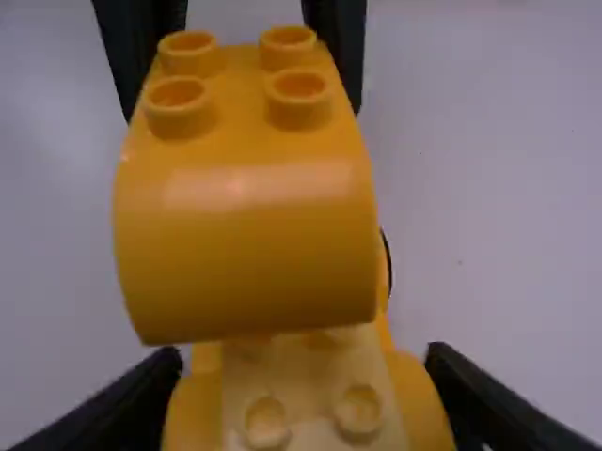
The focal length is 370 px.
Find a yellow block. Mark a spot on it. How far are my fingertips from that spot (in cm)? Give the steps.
Where the fingertips would meet: at (304, 365), depth ≈ 9.5 cm
Yellow block: at (245, 225), depth ≈ 4.3 cm
Forward = object depth - fingertip depth = 4.3 - 9.5 = -5.2 cm
Right of the fingertips ≈ -0.7 cm
Down from the fingertips ≈ -3.5 cm
Total distance = sqrt(forward^2 + right^2 + down^2) = sqrt((-5.2)^2 + (-0.7)^2 + (-3.5)^2) = 6.3 cm
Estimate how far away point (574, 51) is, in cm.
26.6
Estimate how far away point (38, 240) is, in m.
0.140
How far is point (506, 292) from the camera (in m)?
0.130
